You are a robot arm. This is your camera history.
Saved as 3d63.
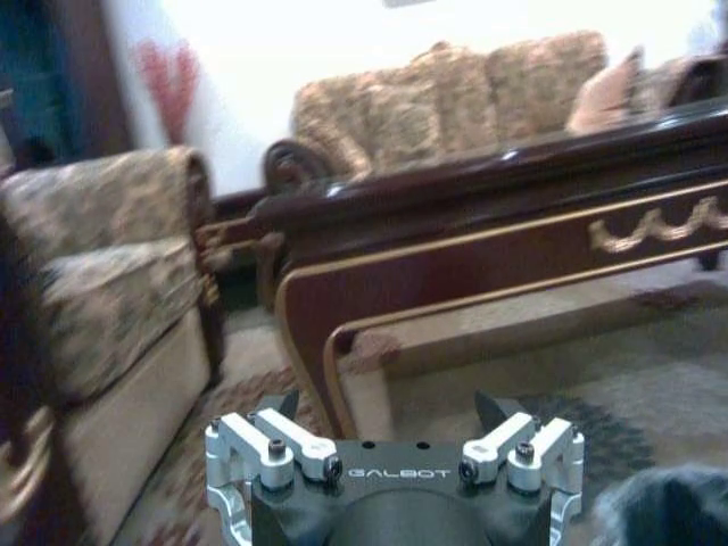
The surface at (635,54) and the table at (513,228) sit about 186 cm from each other.
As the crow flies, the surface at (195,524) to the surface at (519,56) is 246 cm.
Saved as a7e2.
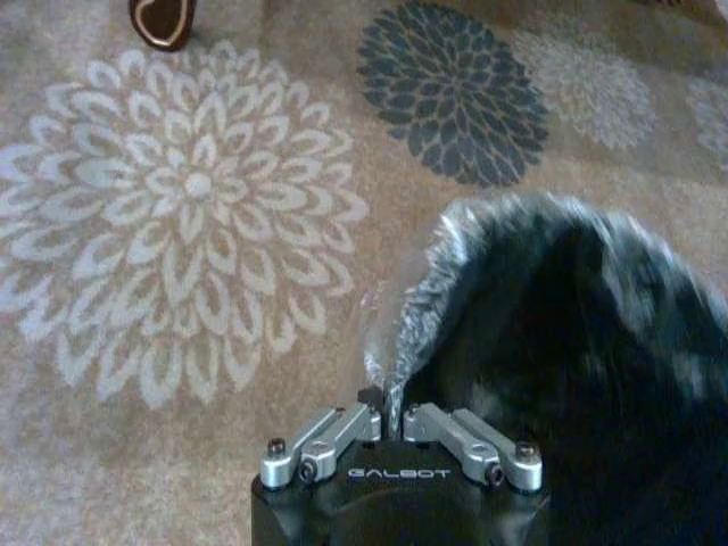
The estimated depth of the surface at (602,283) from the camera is 22 cm.
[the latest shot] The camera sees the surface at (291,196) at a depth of 50 cm.
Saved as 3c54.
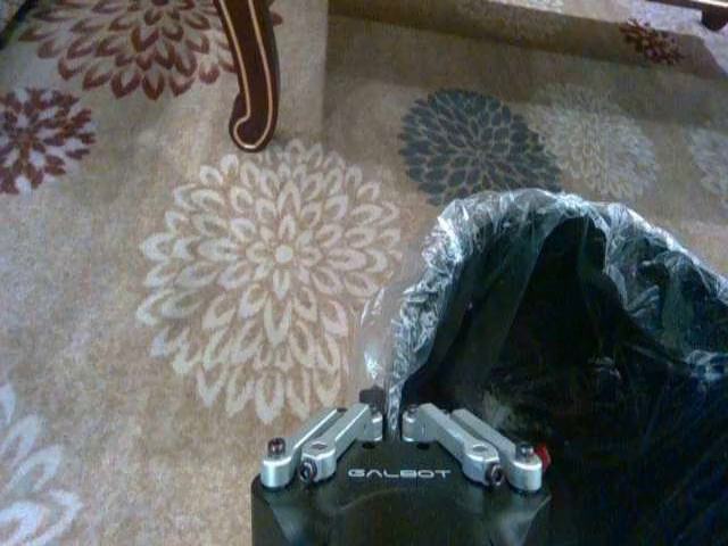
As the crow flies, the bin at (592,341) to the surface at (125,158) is 74 cm.
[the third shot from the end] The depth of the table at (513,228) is 68 cm.
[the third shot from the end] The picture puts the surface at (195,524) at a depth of 80 cm.
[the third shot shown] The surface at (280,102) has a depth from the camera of 79 cm.
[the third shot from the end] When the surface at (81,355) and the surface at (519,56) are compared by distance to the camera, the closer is the surface at (81,355).
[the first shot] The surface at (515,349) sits 121 cm from the camera.
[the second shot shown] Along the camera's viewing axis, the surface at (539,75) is 75 cm out.
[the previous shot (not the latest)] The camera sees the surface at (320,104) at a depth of 58 cm.
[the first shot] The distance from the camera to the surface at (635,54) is 193 cm.
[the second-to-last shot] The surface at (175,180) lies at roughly 47 cm from the camera.
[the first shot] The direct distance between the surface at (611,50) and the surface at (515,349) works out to 230 cm.
